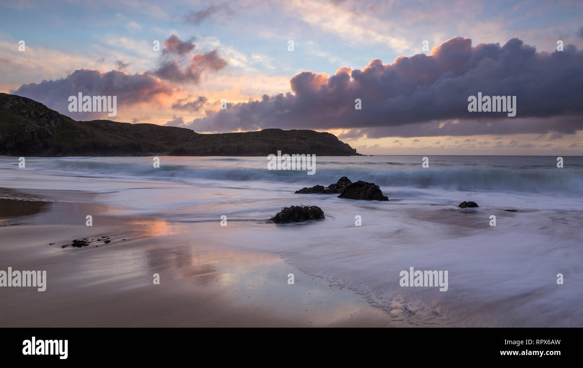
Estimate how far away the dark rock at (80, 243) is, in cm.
526.6
